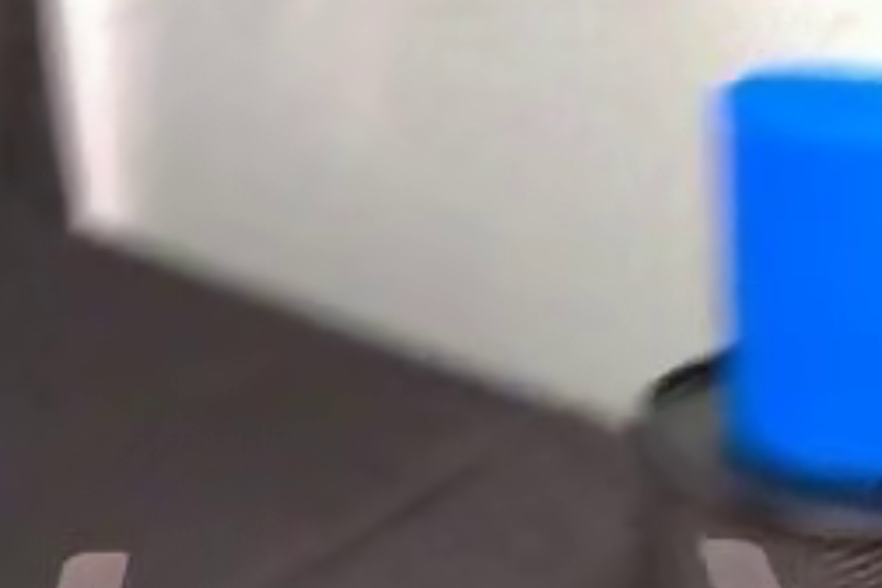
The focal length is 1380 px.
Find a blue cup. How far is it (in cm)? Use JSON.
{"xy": [862, 173], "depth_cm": 27.6}
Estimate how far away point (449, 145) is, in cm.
93.3
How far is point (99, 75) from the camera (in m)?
1.168
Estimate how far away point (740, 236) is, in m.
0.303
